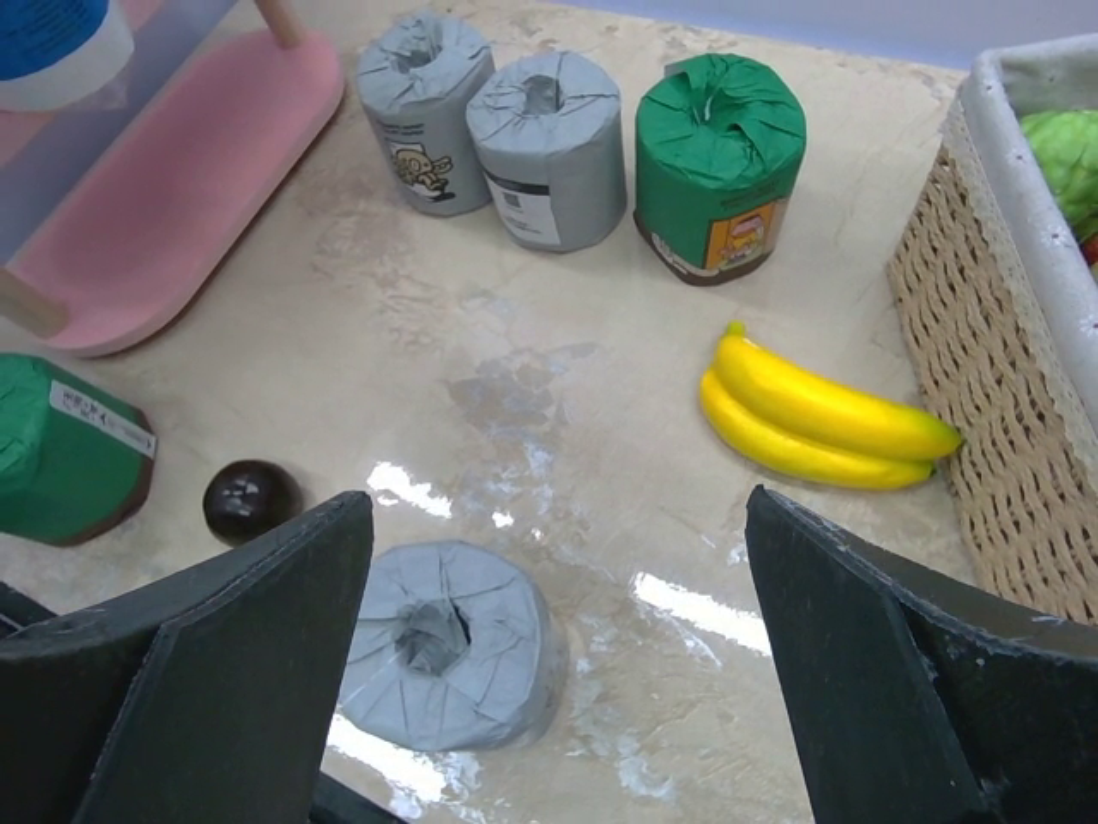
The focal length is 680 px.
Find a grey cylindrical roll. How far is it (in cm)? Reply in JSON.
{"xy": [542, 119], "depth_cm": 46.3}
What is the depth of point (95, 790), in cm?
6.6
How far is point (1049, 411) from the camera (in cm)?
31.5
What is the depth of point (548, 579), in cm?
44.5
